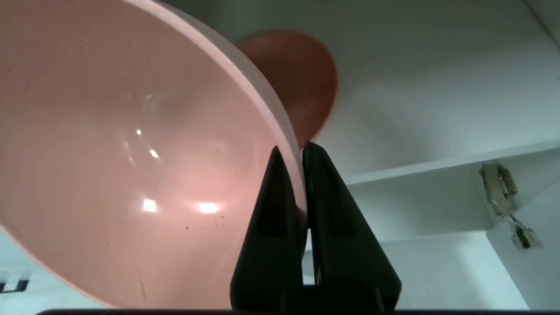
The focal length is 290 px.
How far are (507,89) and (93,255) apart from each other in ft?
0.88

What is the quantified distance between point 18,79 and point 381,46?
9.37 inches

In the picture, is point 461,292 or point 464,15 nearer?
point 464,15

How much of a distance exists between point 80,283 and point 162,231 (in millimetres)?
44

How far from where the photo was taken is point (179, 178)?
0.16 meters

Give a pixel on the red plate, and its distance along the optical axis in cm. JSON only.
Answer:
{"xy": [301, 74], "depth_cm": 25.2}

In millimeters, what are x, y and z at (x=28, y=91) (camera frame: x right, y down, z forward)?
(-111, -30, 126)

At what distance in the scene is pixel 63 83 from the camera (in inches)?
5.23

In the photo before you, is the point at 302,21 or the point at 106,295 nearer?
the point at 106,295

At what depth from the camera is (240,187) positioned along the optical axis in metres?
0.15

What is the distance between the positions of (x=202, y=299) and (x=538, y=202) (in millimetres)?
314

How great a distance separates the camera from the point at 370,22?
253mm

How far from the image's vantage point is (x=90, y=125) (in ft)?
0.49

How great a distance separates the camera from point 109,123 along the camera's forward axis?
152 mm

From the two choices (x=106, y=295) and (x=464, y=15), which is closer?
(x=106, y=295)

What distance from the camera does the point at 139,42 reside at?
123mm

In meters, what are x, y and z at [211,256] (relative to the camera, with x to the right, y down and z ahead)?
(-0.035, 0.052, 0.152)

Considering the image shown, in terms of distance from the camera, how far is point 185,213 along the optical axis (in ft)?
0.54
